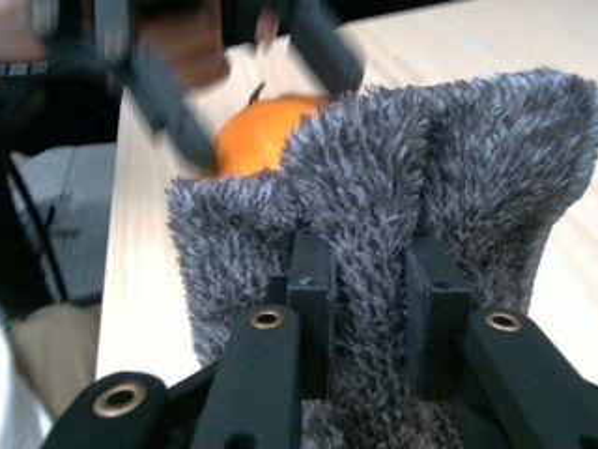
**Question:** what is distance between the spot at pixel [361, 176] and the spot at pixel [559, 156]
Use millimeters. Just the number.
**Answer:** 45

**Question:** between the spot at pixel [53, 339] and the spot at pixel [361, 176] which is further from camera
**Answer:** spot at pixel [53, 339]

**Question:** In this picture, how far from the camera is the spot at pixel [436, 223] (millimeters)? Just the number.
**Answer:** 91

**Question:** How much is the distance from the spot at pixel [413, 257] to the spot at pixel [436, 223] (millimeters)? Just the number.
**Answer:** 15

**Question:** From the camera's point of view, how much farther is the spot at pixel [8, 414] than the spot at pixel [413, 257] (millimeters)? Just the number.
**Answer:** 180

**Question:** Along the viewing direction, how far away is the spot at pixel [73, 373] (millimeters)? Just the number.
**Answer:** 302

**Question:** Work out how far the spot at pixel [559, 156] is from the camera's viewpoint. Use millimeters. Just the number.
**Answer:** 86

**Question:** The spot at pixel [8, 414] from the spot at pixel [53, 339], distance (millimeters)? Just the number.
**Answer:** 65

